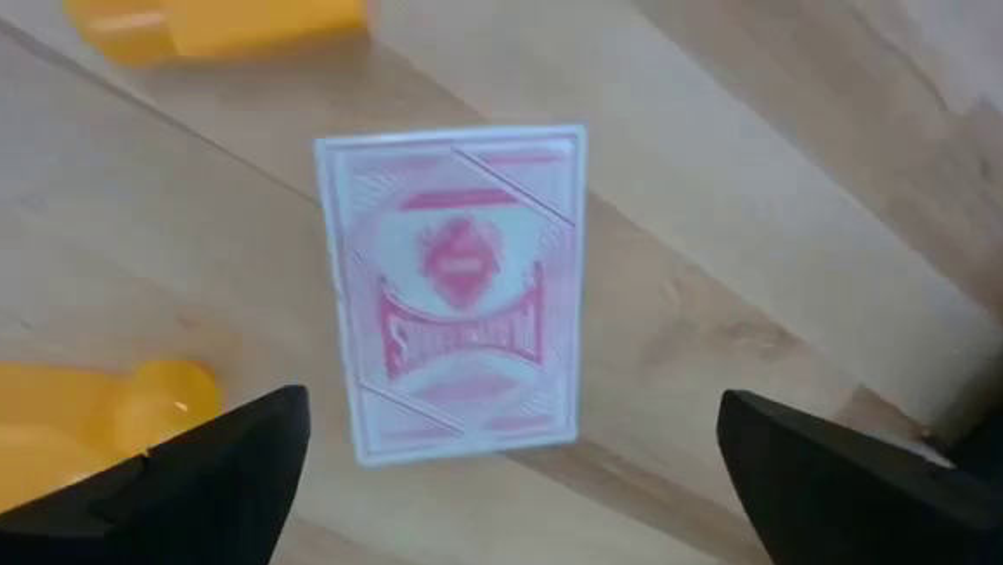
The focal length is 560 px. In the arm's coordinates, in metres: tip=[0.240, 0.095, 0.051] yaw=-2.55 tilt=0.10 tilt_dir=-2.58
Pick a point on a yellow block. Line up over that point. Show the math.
Yellow block: at (58, 432)
Spot straight below the gripper: (488, 324)
Gap right in the image ~ -0.107 m
Gap up in the image ~ -0.019 m
Image right, in the arm's axes = (cos(yaw), sin(yaw)) = (cos(-2.55), sin(-2.55)) = (-0.830, -0.558)
Image up, in the arm's axes = (-sin(yaw), cos(yaw)) = (0.558, -0.830)
Move = gap right * image right + gap up * image up = -0.107 * (-0.830, -0.558) + (-0.019) * (0.558, -0.830) = (0.078, 0.075) m
New position = tip + move = (0.240, 0.095) + (0.078, 0.075) = (0.318, 0.170) m
Length of the move = sqrt(0.078**2 + 0.075**2) = 0.108 m
Lined up before the move (within 0.02 m)? 0.108 >= 0.02, so no
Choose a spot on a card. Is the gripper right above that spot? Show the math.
Card: at (451, 290)
Spot straight below the gripper: (488, 324)
Gap right in the image ~ -0.009 m
Gap up in the image ~ 0.010 m
Image right, in the arm's axes = (cos(yaw), sin(yaw)) = (cos(-2.55), sin(-2.55)) = (-0.830, -0.558)
Image up, in the arm's axes = (-sin(yaw), cos(yaw)) = (0.558, -0.830)
Move = gap right * image right + gap up * image up = -0.009 * (-0.830, -0.558) + 0.010 * (0.558, -0.830) = (0.013, -0.003) m
New position = tip + move = (0.240, 0.095) + (0.013, -0.003) = (0.253, 0.092) m
Length of the move = sqrt(0.013**2 + (-0.003)**2) = 0.013 m
Lined up (within 0.02 m)? 0.013 < 0.02, so yes
